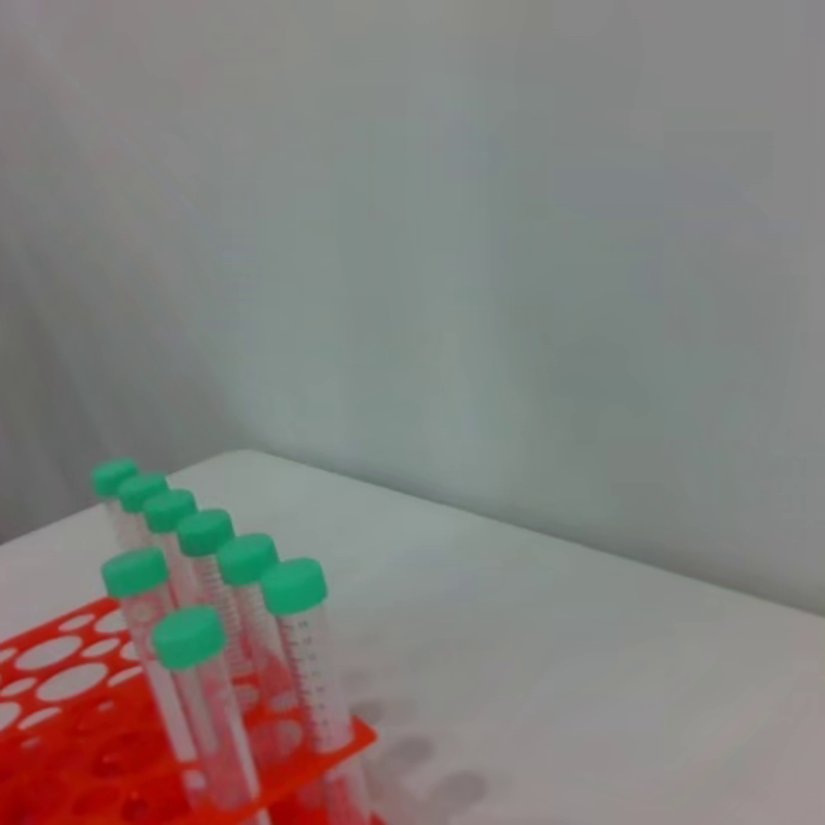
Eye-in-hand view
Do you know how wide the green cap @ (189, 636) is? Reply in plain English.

Close to 2.1 cm.

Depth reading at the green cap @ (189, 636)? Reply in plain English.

Roughly 32.3 cm from the viewpoint.

